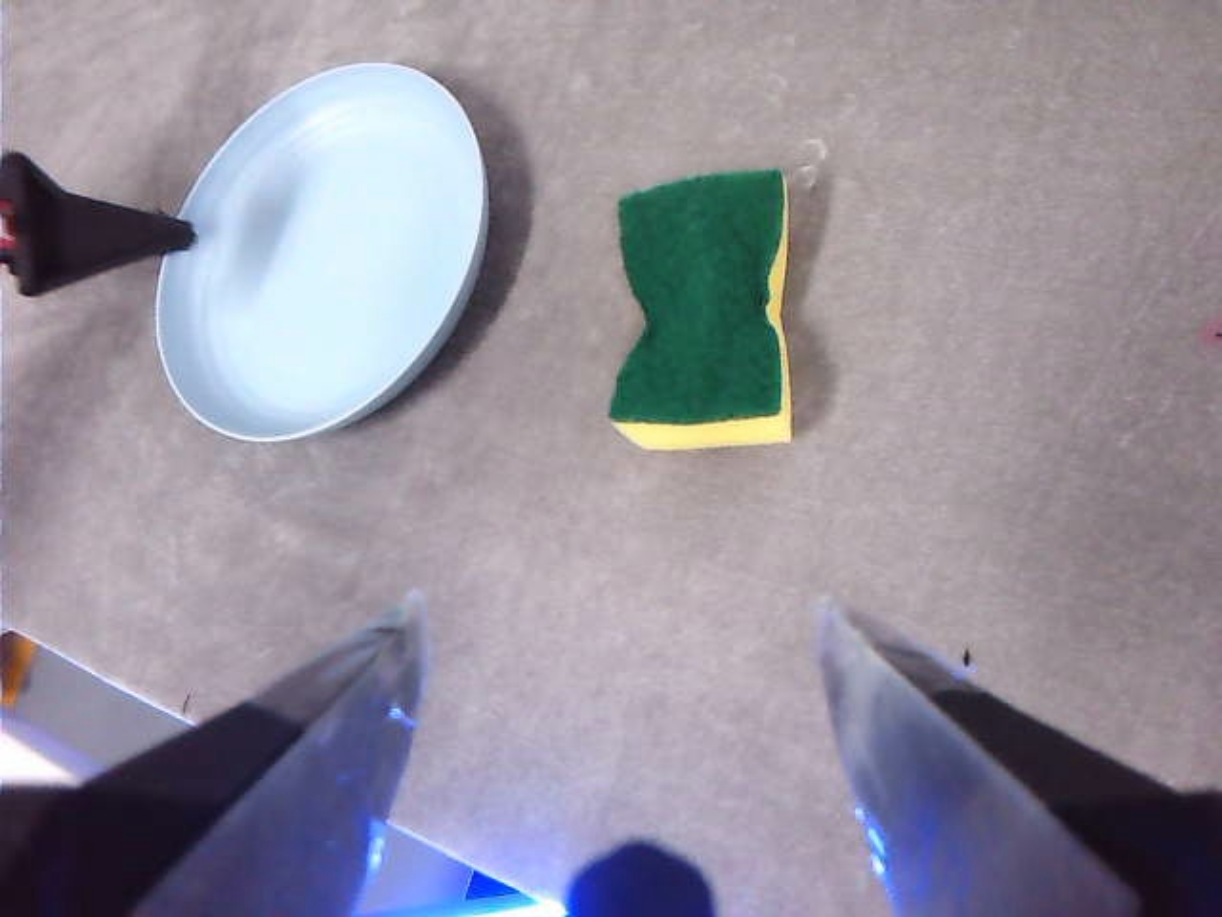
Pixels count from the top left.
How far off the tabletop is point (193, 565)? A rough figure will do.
0 in
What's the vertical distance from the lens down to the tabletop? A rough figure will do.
12 in
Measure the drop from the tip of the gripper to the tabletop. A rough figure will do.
7 in
